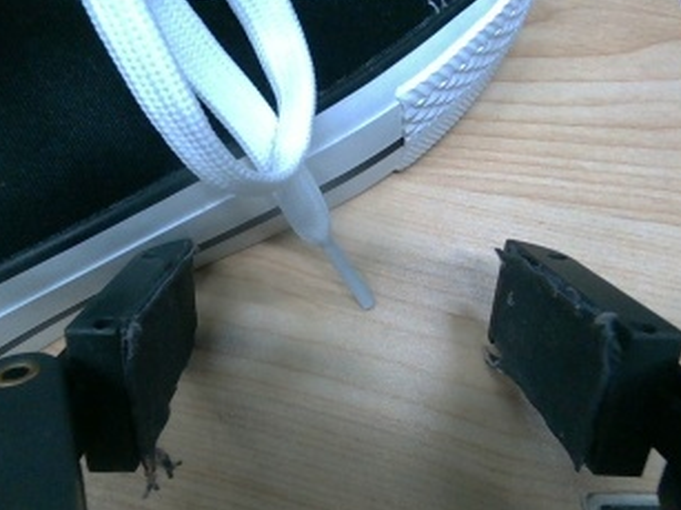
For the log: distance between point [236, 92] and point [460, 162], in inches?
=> 2.9 inches
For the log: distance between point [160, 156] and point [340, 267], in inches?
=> 1.8 inches
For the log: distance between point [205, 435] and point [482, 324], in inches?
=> 2.6 inches
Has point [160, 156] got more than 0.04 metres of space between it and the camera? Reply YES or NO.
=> YES
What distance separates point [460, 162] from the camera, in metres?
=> 0.134 metres
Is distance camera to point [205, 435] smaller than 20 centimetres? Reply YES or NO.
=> YES
